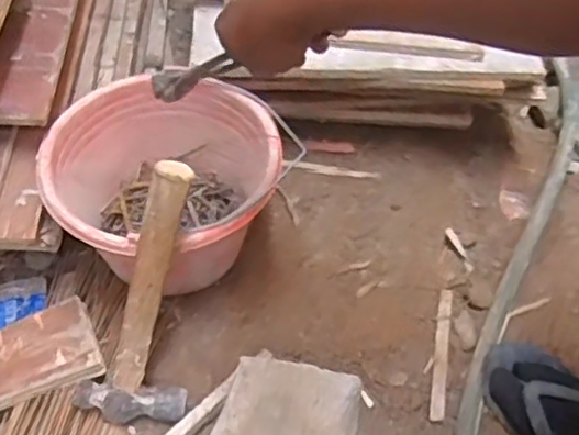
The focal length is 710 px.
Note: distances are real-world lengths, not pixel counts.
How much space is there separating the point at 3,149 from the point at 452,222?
1.894 ft

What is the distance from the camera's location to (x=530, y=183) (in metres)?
1.030

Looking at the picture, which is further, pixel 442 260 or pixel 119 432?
pixel 442 260

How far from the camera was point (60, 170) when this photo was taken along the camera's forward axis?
2.573ft

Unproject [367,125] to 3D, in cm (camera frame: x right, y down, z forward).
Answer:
(10.9, -12.9, 100.3)

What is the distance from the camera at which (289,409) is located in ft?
2.147

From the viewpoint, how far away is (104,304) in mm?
825

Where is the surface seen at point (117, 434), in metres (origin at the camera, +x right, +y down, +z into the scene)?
(-0.182, 0.229, 0.745)

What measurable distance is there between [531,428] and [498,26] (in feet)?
1.744

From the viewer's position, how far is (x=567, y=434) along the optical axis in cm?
74.6

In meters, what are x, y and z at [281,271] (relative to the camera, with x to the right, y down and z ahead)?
(-0.010, 0.066, 0.862)

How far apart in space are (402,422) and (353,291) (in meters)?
0.165

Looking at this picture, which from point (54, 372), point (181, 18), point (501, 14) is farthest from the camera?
point (181, 18)

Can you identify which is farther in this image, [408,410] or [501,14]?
[408,410]

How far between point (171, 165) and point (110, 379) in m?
0.251

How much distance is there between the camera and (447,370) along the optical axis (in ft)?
2.708

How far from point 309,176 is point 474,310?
276 millimetres

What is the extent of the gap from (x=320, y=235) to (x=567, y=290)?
1.048 ft

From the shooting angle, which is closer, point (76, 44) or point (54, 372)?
point (54, 372)

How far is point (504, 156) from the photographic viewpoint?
1.057 metres

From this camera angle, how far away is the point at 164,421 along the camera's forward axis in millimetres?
747

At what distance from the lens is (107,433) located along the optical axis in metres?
0.743

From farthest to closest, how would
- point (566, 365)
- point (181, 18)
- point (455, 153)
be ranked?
point (181, 18), point (455, 153), point (566, 365)
